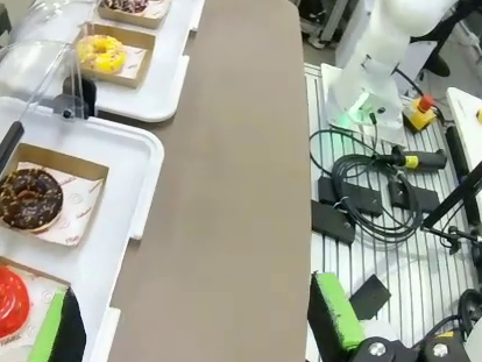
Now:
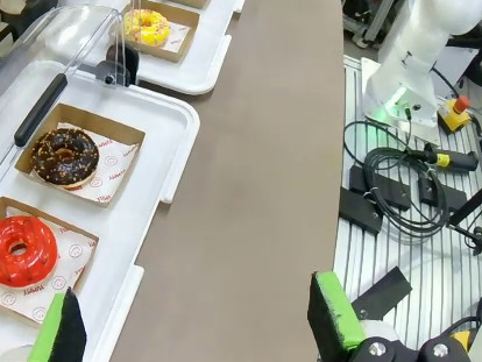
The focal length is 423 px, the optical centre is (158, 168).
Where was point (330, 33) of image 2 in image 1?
[288, 43]
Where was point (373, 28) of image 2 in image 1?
[328, 28]
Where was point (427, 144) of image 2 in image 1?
[395, 147]
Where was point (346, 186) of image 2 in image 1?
[315, 199]
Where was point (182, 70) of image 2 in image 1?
[141, 96]
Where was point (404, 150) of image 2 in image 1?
[372, 156]
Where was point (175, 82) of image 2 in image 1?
[135, 110]
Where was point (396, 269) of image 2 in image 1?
[373, 277]
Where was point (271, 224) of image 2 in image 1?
[245, 249]
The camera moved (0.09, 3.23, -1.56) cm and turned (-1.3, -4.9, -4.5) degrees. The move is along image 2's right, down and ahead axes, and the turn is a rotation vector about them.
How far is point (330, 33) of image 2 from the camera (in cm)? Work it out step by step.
Match in image 1: (288, 43)
Lens distortion: too large to triangulate
Estimated depth ≈ 86.6 cm
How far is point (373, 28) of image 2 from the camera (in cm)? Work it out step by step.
Match in image 1: (328, 28)
Lens distortion: too large to triangulate
Estimated depth ≈ 233.8 cm
